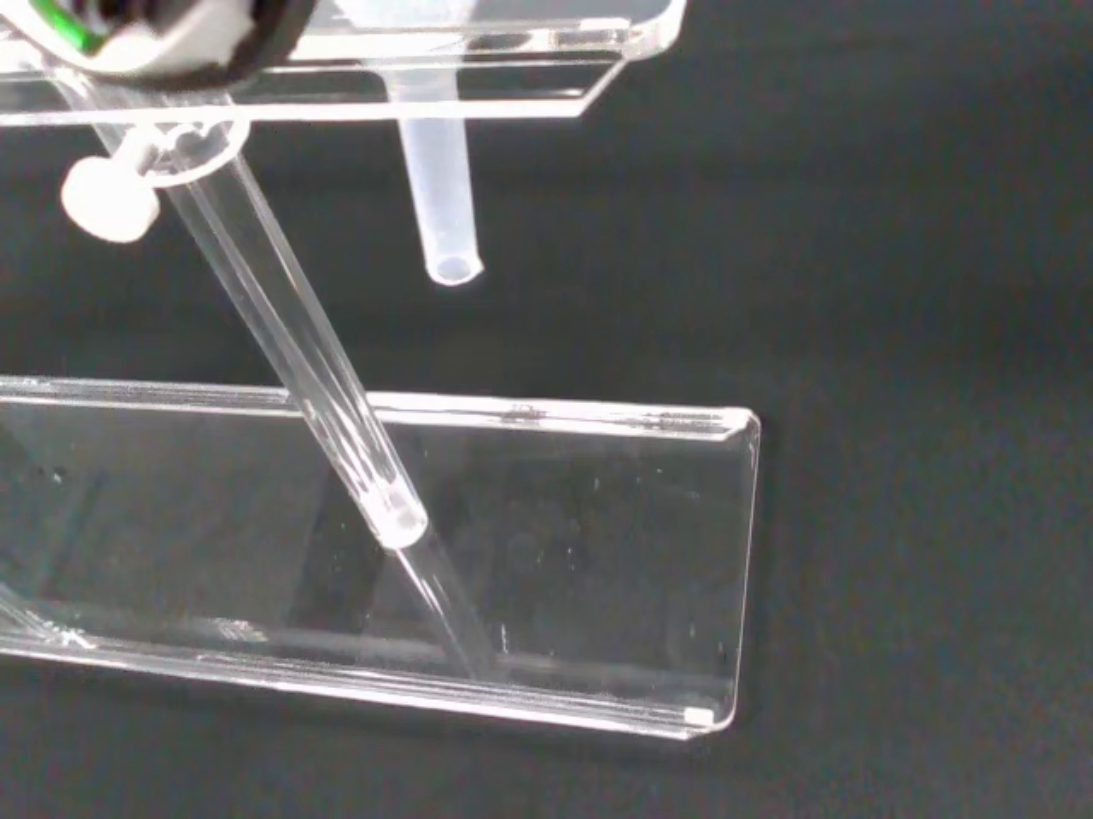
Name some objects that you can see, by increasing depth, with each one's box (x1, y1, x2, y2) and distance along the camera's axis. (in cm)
1. translucent plastic tube: [169, 157, 429, 549]; 20.0 cm
2. clear acrylic rack: [0, 0, 760, 739]; 29.2 cm

